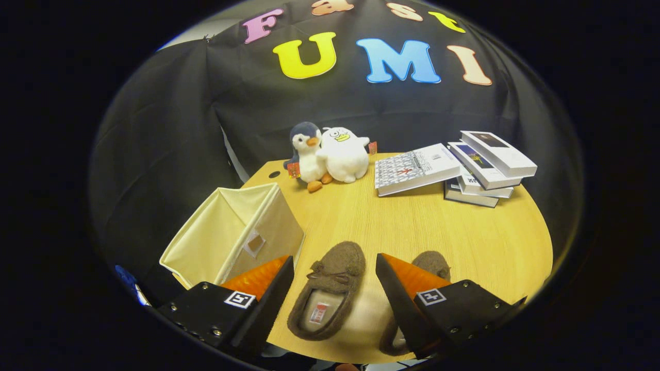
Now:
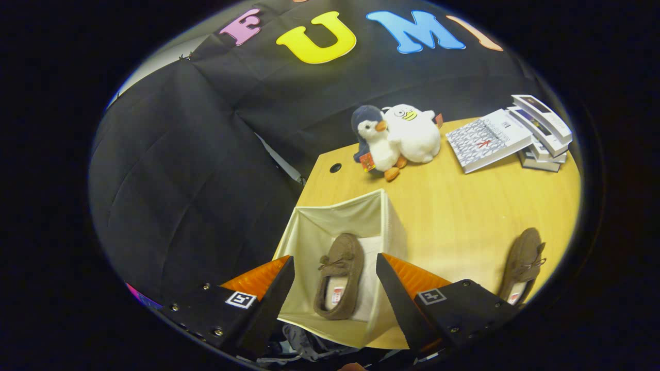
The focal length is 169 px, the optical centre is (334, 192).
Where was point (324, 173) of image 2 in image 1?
[263, 177]
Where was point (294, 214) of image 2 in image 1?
[214, 194]
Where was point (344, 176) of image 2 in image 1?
[275, 182]
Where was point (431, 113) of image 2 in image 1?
[366, 140]
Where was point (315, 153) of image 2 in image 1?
[264, 159]
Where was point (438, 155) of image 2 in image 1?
[361, 178]
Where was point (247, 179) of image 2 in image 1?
[198, 167]
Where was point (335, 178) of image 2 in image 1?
[268, 182]
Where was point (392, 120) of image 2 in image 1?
[326, 139]
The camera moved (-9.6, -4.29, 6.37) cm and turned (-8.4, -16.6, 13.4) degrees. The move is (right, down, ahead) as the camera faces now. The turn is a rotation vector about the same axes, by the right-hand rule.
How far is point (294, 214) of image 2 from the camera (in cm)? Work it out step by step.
In image 1: (214, 194)
Lens distortion: too large to triangulate
Estimated depth ≈ 32.6 cm
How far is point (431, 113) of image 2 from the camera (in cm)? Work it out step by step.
In image 1: (366, 140)
Lens distortion: too large to triangulate
Estimated depth ≈ 40.7 cm
